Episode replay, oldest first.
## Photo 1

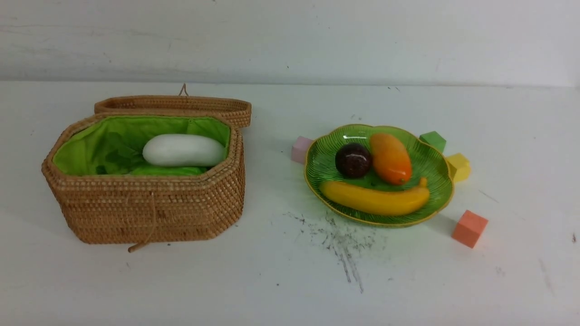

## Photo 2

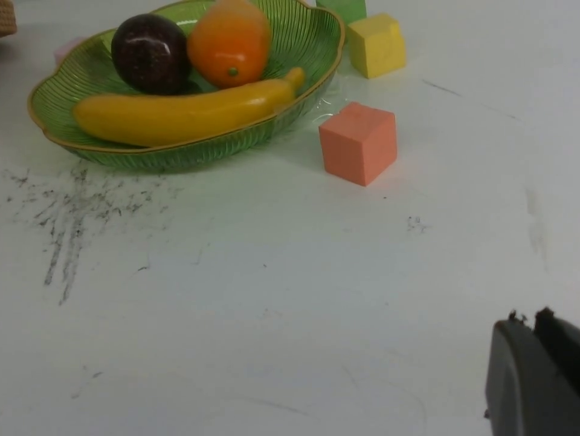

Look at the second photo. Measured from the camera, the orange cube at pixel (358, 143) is 33 cm away.
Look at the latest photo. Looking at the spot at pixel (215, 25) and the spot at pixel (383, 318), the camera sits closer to the spot at pixel (383, 318).
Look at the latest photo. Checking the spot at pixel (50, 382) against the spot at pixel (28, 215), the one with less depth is the spot at pixel (50, 382).
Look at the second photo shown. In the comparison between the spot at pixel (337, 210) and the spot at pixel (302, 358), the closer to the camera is the spot at pixel (302, 358).
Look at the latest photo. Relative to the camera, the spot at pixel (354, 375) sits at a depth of 25 cm.
